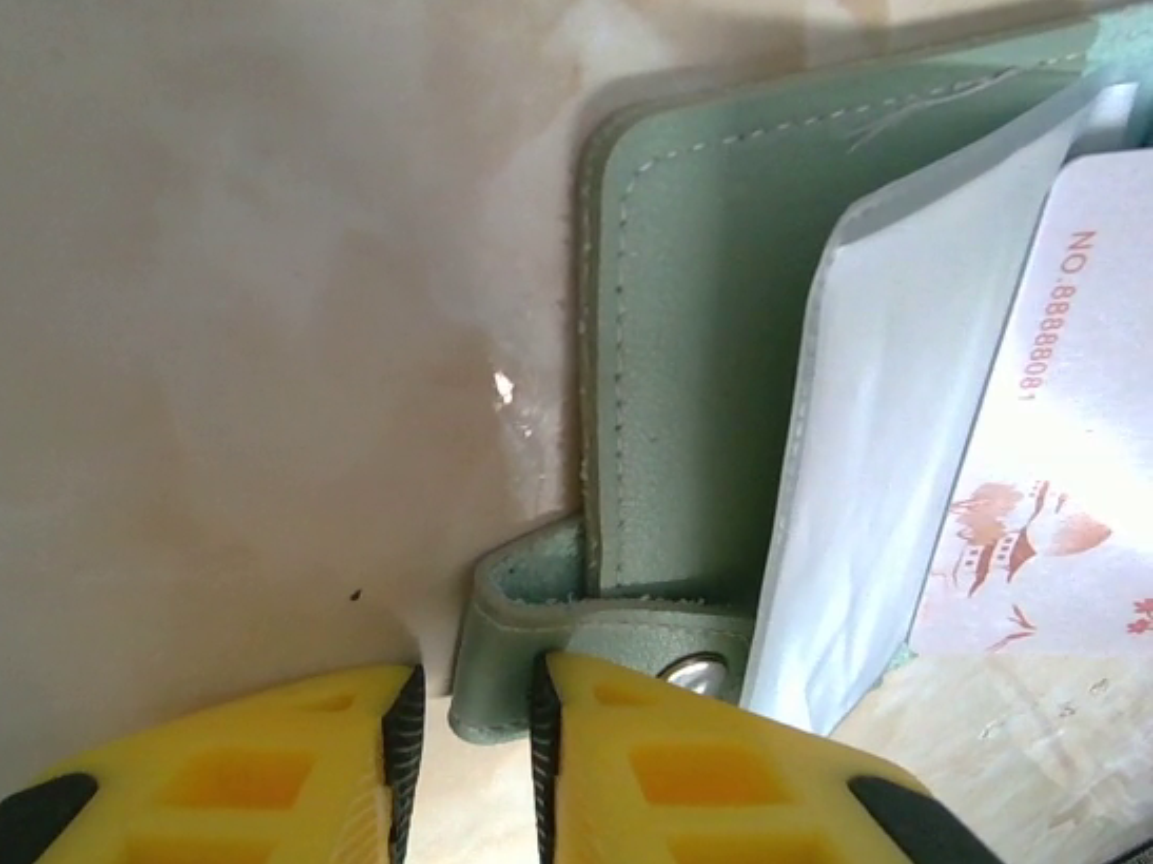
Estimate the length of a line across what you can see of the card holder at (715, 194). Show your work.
Actual size: about 8.3 cm
Edges: (459, 734), (899, 57)
Apparent size = sqrt((899 - 459)^2 + (734 - 57)^2) = 807 px
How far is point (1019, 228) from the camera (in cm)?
8.5
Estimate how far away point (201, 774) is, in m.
0.069
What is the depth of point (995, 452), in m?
0.102
